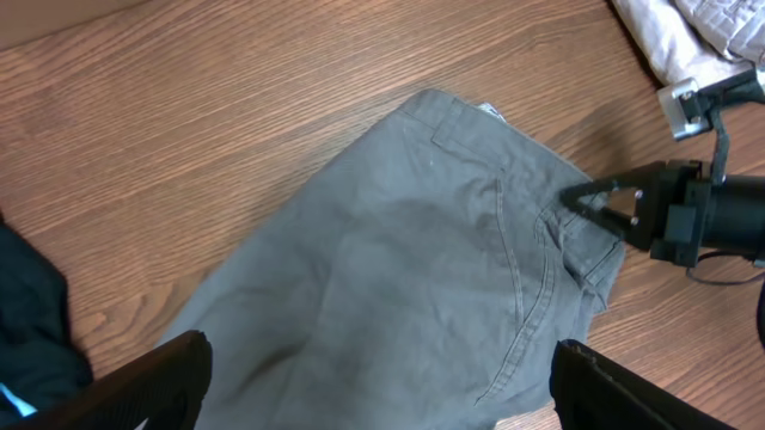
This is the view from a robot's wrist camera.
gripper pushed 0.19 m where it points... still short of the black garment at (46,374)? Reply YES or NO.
NO
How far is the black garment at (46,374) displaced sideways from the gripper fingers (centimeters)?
From here, 27.3 cm to the left.
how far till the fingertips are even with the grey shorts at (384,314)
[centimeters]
Estimated 20.6 cm.
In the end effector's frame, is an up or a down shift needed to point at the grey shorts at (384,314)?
The gripper should go down.
